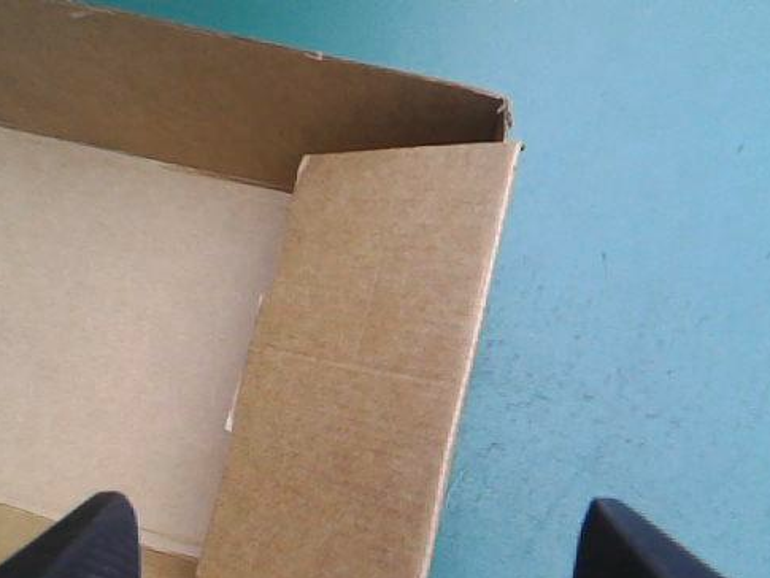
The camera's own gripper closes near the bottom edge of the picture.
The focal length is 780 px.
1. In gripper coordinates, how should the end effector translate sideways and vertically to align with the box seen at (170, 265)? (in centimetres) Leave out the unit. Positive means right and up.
-8.9, -2.7
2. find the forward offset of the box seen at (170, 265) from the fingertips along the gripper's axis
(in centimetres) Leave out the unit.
27.0
